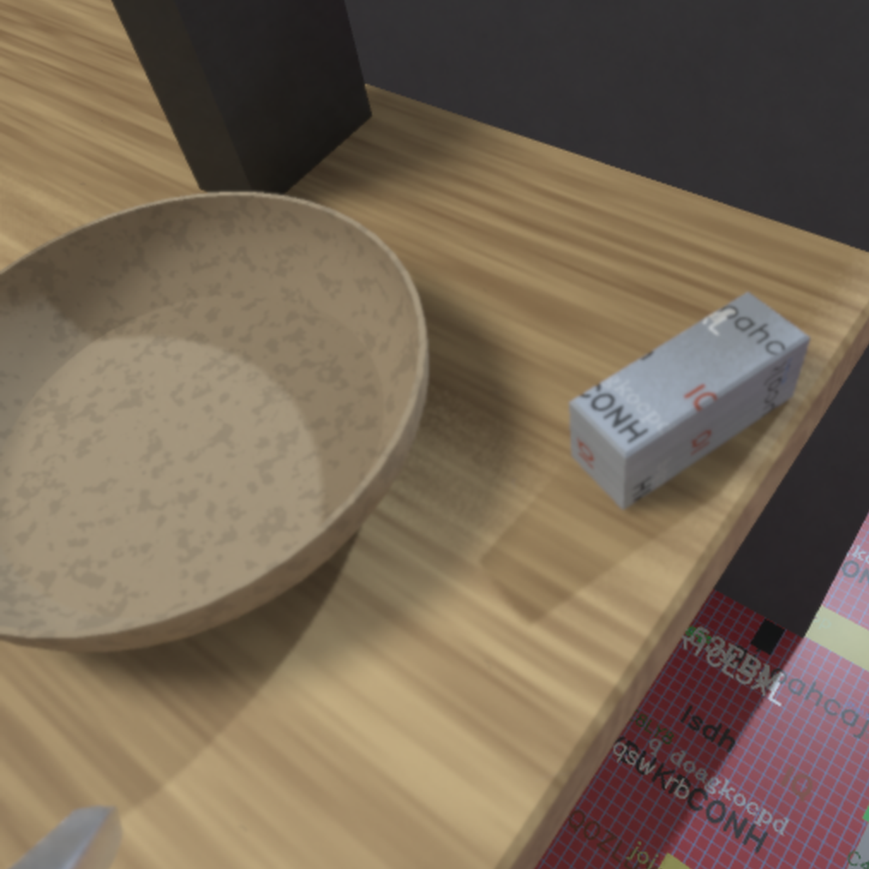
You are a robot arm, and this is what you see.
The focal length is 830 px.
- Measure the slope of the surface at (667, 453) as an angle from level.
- 90°
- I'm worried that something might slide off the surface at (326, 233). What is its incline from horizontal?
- 78°
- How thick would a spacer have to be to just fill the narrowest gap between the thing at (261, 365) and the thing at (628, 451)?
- 1.3 inches
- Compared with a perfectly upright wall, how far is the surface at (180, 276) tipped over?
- 47°
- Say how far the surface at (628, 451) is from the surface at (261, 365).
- 4.2 inches
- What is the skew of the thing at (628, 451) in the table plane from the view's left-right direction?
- 32°
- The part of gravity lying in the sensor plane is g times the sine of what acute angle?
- 38°
